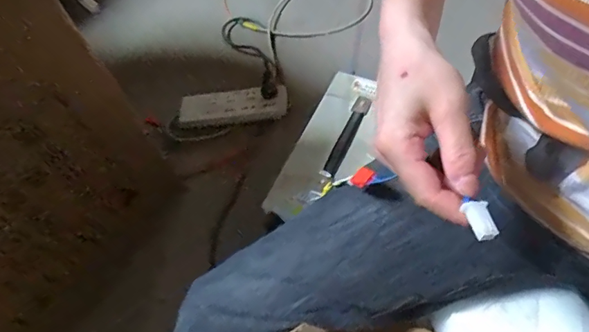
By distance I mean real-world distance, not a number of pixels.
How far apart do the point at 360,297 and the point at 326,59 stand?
81.0 cm

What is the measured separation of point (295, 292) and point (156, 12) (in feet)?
3.98

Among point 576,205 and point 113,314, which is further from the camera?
point 113,314

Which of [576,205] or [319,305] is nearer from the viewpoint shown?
[576,205]

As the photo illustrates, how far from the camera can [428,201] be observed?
238mm

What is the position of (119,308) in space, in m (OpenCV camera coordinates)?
(-0.313, 0.256, 0.905)

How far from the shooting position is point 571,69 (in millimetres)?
258

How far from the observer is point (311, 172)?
74.3cm

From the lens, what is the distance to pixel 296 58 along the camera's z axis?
112.5cm

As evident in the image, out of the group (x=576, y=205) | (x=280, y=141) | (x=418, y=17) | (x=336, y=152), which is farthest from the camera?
(x=280, y=141)

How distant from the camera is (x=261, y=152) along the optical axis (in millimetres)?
1016

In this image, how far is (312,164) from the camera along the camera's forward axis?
2.452 ft

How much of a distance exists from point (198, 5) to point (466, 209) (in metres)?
1.51

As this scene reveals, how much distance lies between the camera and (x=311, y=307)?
16.41 inches

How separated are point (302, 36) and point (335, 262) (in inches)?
32.87

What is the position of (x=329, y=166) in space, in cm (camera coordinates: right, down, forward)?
(5.7, 0.1, 74.2)

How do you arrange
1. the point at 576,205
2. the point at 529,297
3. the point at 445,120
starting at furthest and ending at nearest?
1. the point at 529,297
2. the point at 576,205
3. the point at 445,120

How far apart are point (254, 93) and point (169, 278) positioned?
408 mm

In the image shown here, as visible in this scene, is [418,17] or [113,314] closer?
[418,17]

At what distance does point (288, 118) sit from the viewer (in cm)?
103.7

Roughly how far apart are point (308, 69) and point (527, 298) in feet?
2.54

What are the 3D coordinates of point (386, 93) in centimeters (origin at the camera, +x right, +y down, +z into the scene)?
(5.1, -4.1, 25.0)

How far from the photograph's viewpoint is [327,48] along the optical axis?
1134mm
